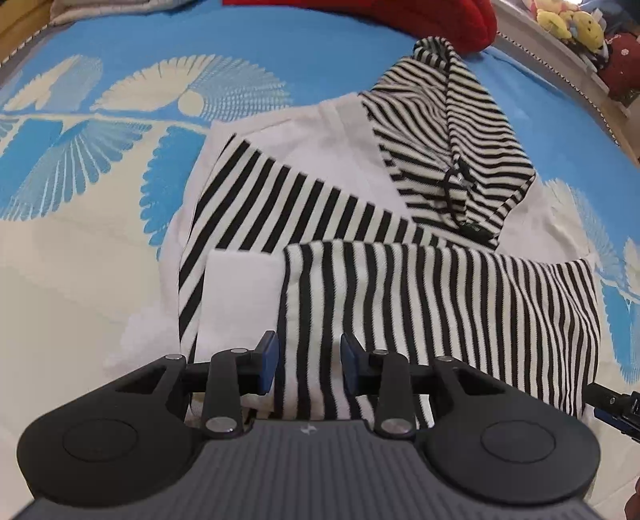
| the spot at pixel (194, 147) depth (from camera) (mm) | 268 |
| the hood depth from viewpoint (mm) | 262 |
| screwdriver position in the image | Not in view |
